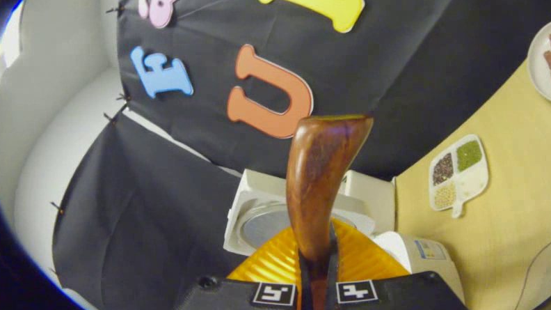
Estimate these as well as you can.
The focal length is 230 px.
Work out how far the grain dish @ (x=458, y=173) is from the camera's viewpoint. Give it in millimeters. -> Approximately 376 mm.
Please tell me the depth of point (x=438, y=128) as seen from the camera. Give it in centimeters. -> Approximately 48.6 cm.
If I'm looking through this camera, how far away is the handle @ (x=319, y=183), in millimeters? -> Approximately 83 mm.
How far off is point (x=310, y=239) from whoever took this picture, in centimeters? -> Approximately 9.6 cm.
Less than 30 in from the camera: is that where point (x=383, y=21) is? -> Yes.
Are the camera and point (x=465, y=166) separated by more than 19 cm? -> Yes.
